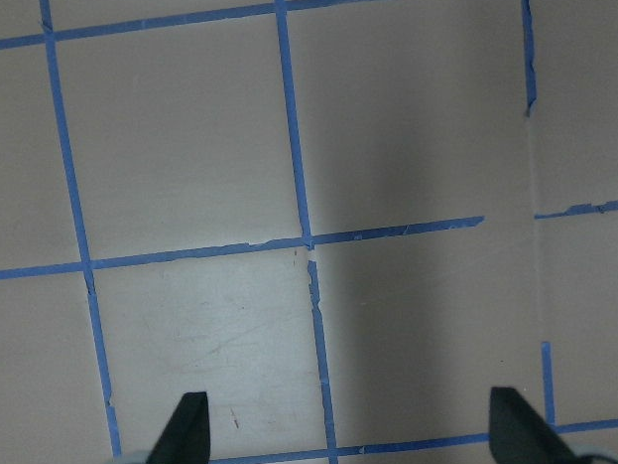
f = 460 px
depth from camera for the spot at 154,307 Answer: 49.8 centimeters.
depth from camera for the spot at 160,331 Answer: 50.0 centimeters.
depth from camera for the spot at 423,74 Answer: 46.5 centimeters.
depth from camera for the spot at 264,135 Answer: 47.5 centimeters.
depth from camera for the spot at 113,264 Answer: 49.4 centimeters.
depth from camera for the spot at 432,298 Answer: 49.0 centimeters.
